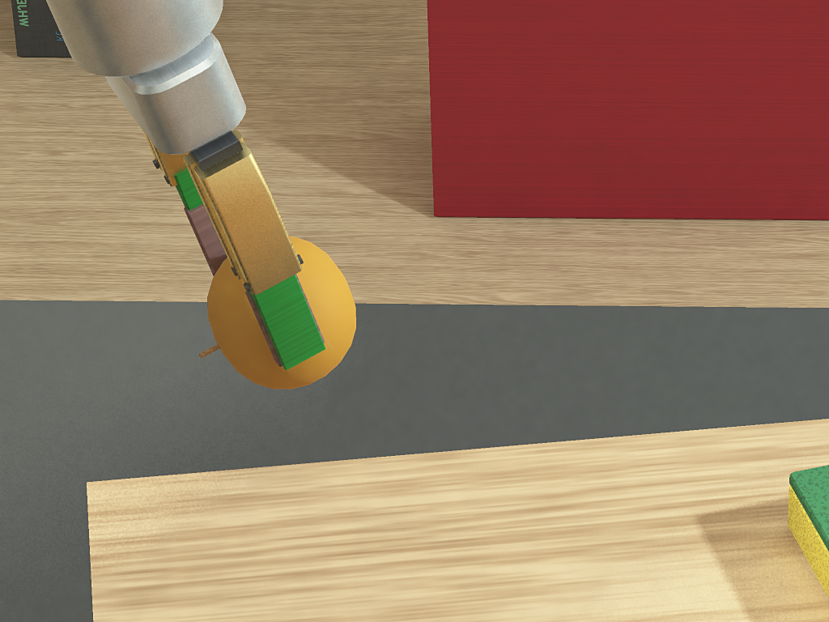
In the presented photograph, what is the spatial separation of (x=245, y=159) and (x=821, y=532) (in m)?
0.350

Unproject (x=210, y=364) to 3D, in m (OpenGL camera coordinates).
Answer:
(-0.105, -0.028, -1.965)

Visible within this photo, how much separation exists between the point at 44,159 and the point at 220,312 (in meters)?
1.906

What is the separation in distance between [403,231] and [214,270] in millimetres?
1734

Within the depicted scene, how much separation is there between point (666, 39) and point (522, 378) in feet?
4.851

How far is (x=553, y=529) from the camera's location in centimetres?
185.1

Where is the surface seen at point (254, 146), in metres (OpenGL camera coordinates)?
(-0.152, 0.157, -3.629)

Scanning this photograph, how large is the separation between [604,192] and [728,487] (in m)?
1.632

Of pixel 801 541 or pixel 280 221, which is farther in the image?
pixel 801 541

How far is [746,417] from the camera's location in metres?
1.917

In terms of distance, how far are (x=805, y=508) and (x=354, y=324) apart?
0.238 metres

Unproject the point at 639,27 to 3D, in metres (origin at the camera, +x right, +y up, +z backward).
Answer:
(0.200, 0.252, -3.385)

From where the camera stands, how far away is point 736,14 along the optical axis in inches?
132.74

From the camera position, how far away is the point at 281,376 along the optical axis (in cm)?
174.1

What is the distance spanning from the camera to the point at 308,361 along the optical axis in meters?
1.737

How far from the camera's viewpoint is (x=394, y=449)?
1.905 meters

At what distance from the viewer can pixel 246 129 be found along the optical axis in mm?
3653

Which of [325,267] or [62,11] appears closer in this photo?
[62,11]

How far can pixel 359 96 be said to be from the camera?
3692mm

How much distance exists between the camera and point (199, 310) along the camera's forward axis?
2.003 metres
